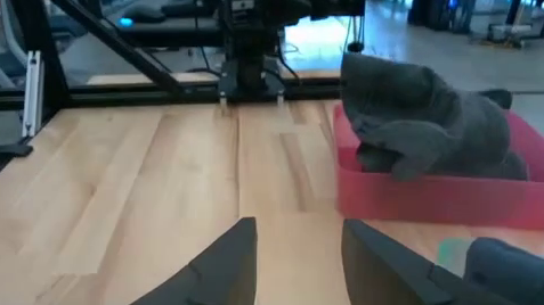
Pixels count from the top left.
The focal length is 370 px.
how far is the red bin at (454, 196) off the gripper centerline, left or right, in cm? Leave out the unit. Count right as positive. +18.3
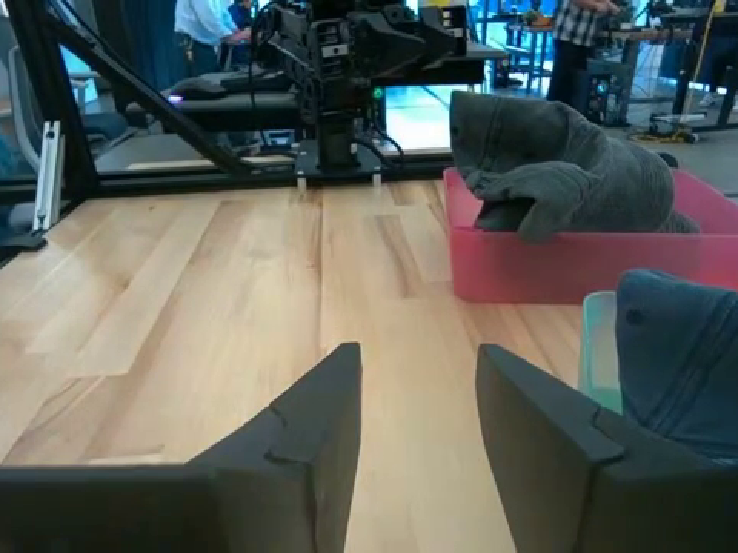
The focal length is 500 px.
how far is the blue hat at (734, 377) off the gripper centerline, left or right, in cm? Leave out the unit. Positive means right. +15.1
